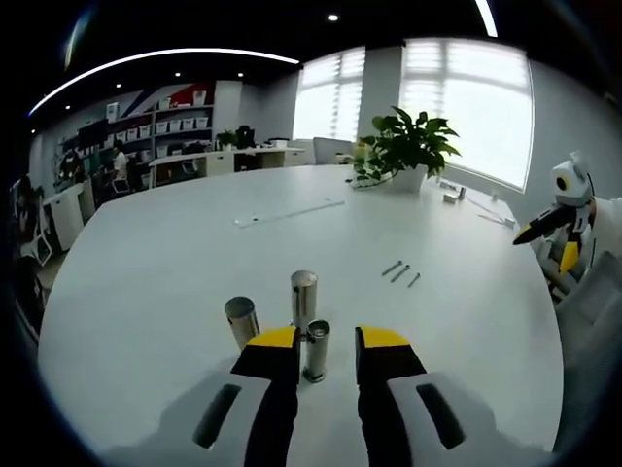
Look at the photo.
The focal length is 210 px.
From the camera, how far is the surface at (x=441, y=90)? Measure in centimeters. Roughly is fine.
~170 centimeters

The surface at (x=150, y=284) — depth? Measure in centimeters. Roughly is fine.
~19 centimeters

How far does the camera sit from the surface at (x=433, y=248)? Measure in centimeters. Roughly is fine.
~35 centimeters

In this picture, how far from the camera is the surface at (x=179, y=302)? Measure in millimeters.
~180 millimeters

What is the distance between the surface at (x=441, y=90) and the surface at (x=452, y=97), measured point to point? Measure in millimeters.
~164 millimeters

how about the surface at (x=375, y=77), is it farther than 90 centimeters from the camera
Yep

